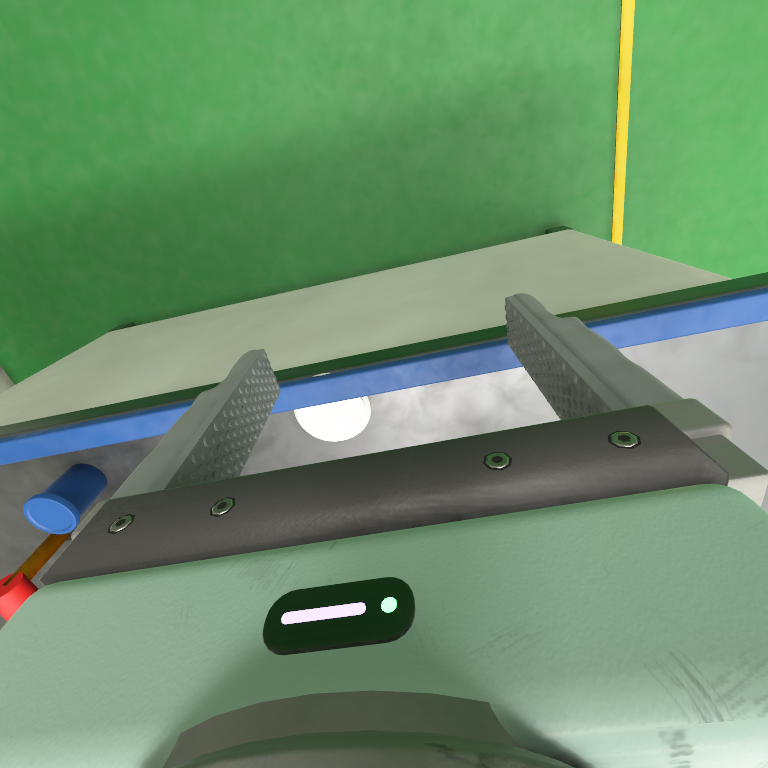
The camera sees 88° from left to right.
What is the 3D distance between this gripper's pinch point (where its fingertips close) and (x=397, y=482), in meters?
0.121

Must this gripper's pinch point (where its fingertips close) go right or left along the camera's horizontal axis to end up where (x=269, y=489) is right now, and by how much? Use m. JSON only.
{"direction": "left", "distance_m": 0.022}

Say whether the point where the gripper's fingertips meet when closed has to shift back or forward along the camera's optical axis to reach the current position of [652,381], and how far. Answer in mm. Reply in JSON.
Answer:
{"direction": "back", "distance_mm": 90}

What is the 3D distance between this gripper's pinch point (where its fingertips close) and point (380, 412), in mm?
338

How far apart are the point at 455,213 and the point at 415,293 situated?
445 millimetres

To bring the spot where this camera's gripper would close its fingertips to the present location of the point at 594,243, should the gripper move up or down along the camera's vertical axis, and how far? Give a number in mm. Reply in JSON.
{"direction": "up", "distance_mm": 314}

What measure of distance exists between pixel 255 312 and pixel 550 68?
0.997 metres

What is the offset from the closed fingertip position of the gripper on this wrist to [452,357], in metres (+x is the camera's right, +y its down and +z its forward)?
(0.079, -0.014, 0.277)

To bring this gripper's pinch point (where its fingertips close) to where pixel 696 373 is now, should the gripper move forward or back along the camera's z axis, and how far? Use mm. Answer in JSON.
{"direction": "forward", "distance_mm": 303}

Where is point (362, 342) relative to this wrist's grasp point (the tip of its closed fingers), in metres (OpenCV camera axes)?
(-0.039, -0.056, 0.514)

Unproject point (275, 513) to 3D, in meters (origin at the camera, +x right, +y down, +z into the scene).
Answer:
(-0.019, 0.022, 0.069)

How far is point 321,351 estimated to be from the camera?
70.5cm

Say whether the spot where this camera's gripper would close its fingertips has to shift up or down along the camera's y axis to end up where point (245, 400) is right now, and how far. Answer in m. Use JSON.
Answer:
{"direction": "down", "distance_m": 0.024}

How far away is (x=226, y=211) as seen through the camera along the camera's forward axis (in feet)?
3.913

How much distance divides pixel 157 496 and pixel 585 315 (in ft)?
1.628

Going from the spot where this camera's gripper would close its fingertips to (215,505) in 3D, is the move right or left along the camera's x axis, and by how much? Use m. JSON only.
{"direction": "left", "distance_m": 0.032}

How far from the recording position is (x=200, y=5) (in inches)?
38.40

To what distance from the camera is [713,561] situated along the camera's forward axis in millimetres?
45

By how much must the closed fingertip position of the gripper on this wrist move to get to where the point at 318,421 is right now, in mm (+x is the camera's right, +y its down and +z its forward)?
(-85, 65, 325)

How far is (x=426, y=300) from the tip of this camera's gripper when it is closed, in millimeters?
673
